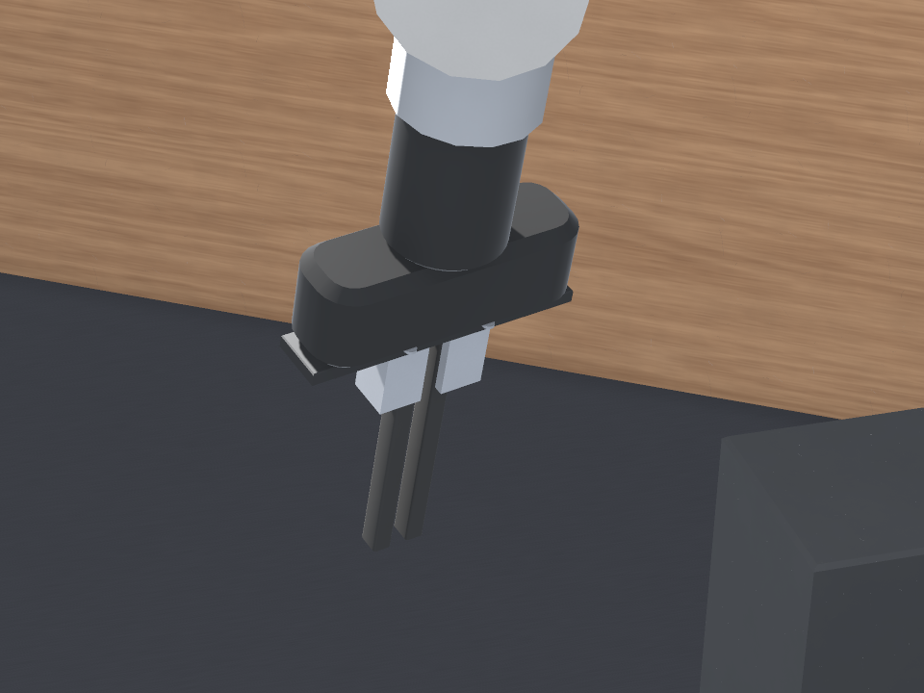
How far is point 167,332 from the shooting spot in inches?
153.02

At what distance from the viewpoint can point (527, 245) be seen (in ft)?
3.67

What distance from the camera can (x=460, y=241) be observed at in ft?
3.56

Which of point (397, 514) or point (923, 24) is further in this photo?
point (923, 24)

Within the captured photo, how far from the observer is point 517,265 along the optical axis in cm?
111.9

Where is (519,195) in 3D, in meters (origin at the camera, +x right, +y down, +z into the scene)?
(0.021, -0.055, 1.136)

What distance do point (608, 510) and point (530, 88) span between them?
2.55 meters

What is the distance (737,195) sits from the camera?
11.961ft

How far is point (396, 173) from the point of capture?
1.08 m

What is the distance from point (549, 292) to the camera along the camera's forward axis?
1.14 metres

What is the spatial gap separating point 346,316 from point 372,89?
2643mm

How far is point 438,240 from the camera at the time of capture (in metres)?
1.09

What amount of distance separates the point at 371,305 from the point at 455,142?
0.07 m

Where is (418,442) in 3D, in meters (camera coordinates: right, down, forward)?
(-0.017, 0.037, 1.183)

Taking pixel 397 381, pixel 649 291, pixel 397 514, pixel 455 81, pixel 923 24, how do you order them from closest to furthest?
pixel 455 81, pixel 397 381, pixel 397 514, pixel 923 24, pixel 649 291

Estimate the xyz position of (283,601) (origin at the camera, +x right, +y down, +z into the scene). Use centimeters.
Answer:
(-19.7, 28.0, 340.6)

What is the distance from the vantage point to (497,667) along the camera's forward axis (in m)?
3.31

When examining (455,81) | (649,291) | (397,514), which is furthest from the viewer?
(649,291)

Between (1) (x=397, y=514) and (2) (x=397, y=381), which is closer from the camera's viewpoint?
(2) (x=397, y=381)

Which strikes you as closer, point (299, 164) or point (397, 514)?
point (397, 514)

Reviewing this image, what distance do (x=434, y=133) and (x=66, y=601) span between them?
94.73 inches

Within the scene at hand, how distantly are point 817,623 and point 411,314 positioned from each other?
1382 millimetres

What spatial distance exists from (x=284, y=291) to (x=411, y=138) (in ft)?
9.30
